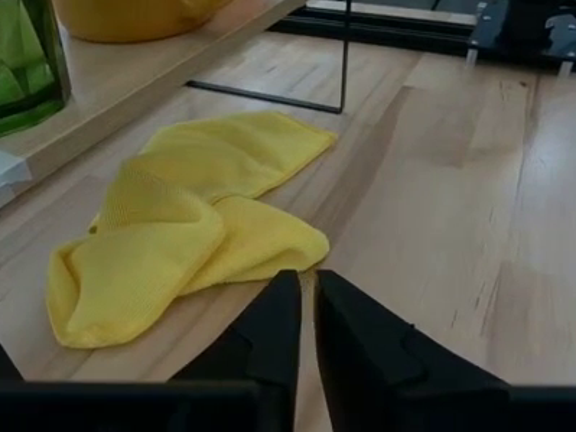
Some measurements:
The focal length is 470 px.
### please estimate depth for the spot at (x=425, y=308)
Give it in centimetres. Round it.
30 cm

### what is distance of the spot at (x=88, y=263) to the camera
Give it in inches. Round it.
12 in

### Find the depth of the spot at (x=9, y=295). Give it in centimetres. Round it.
31 cm

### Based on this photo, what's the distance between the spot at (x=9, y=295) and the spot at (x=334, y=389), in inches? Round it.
12 in

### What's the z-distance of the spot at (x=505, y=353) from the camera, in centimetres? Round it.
28 cm

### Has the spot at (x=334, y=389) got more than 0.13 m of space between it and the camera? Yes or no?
No

